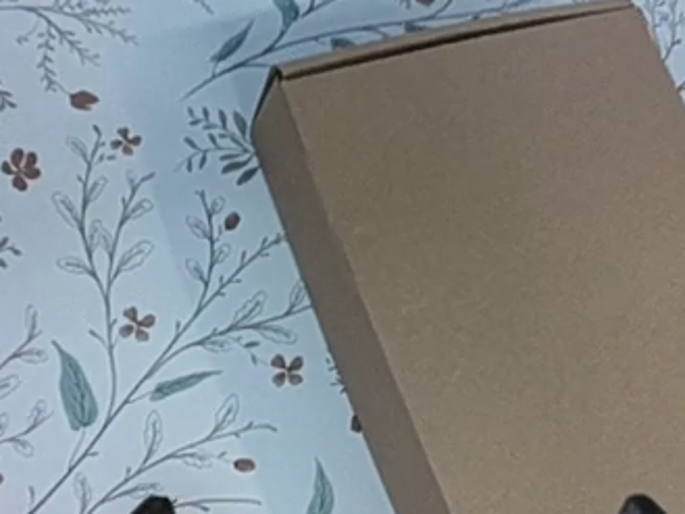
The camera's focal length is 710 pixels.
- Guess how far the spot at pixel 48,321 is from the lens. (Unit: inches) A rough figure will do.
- around 10 inches
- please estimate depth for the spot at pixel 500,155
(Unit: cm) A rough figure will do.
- around 26 centimeters
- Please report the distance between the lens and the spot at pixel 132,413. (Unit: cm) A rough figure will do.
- around 27 centimeters
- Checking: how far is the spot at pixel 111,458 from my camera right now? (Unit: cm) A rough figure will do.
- around 26 centimeters
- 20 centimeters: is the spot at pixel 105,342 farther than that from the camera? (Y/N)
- Y
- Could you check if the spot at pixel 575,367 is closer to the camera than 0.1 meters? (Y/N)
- N
